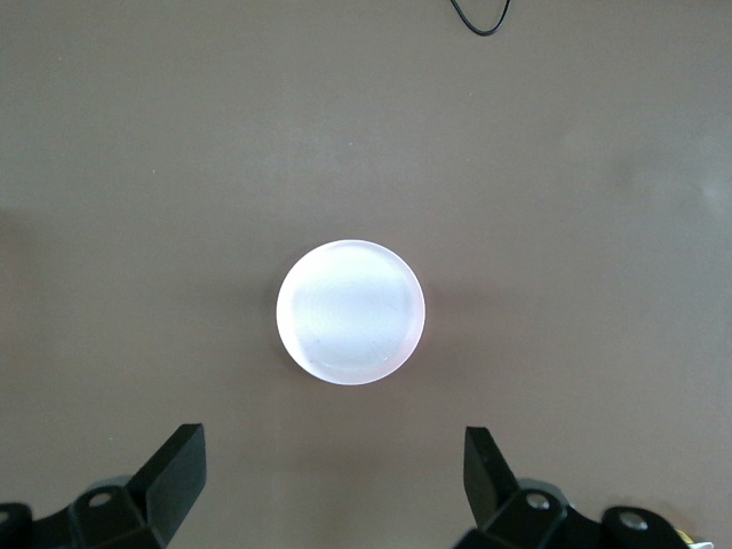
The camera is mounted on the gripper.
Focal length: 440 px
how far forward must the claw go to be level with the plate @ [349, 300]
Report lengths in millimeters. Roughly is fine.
396 mm
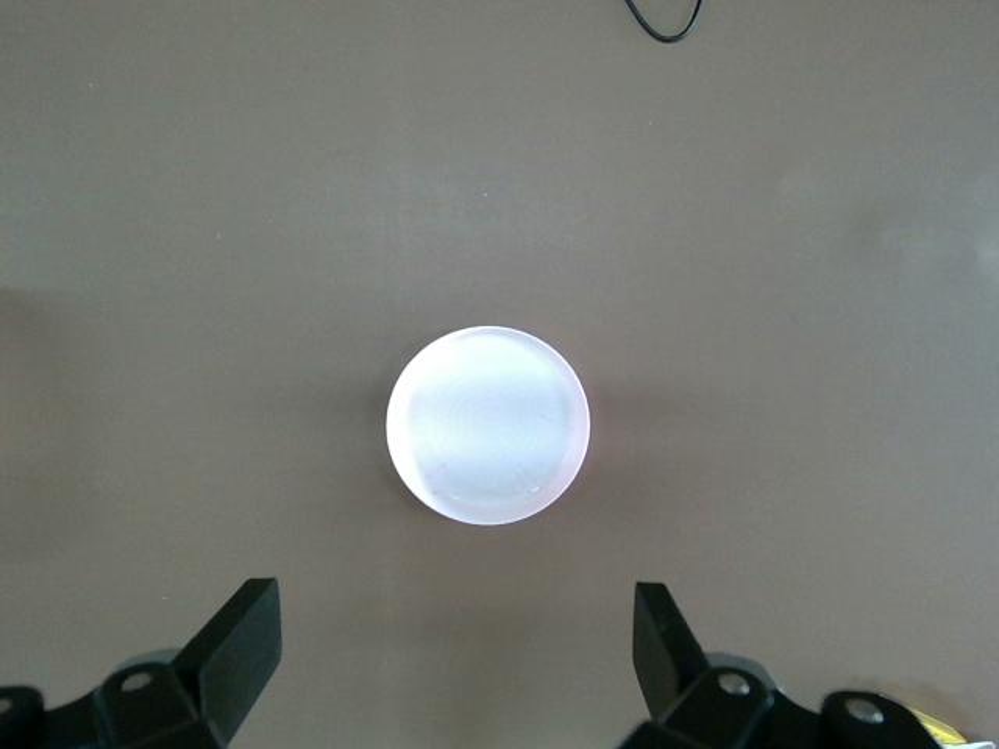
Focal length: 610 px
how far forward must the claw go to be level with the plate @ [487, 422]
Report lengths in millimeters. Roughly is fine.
394 mm
